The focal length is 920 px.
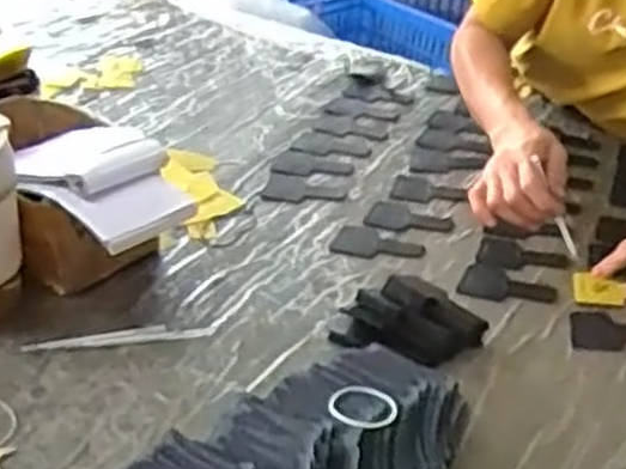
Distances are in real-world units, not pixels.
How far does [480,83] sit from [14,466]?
586 mm

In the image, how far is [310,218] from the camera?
3.013 ft

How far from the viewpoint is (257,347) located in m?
0.760

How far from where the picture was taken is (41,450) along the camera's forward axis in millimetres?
655

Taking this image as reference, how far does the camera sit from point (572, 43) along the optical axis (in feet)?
3.331

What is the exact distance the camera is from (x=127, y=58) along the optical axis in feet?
3.839

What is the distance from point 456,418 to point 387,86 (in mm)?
573

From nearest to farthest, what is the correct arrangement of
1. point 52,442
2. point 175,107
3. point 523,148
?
point 52,442
point 523,148
point 175,107

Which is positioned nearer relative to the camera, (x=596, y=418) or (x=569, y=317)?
(x=596, y=418)

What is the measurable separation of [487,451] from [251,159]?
0.444 m

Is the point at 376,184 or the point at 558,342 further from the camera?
the point at 376,184

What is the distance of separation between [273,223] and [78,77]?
1.233 ft

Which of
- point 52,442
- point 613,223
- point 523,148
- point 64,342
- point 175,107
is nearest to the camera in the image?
point 52,442

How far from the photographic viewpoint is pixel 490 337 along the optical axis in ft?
2.567

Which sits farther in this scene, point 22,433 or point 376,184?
point 376,184

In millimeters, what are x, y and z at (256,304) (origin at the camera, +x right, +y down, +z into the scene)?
(-48, 59, 804)

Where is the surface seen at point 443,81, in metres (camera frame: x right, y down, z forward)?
(0.166, -0.194, 1.150)

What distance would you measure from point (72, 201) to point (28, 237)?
0.068 m

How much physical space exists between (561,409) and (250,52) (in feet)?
2.247

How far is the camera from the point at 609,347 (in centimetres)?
78.7

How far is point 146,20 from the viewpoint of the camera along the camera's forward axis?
50.30 inches

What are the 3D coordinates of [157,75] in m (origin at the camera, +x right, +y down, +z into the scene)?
(-0.196, -0.201, 1.150)

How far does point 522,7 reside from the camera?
101.0cm
